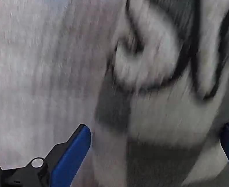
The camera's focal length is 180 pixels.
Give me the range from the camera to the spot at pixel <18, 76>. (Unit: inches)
I'd say 4.3 inches.

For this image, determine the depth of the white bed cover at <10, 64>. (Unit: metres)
That's 0.106 metres.

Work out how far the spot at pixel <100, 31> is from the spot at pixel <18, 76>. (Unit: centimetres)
6.6 centimetres or so.

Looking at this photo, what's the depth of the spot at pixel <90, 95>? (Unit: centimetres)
About 12.3 centimetres.

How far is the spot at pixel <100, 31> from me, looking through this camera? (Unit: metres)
0.120 metres.

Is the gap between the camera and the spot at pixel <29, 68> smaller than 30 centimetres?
yes

